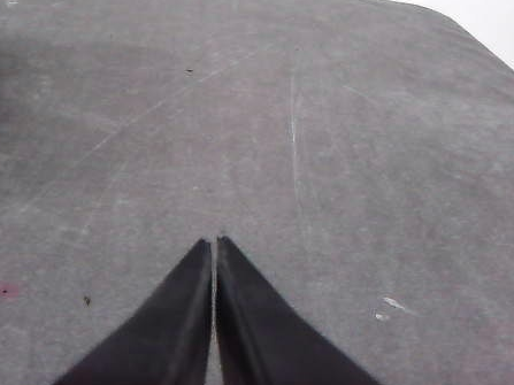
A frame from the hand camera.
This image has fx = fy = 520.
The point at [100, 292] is 0.0 centimeters above the work surface.
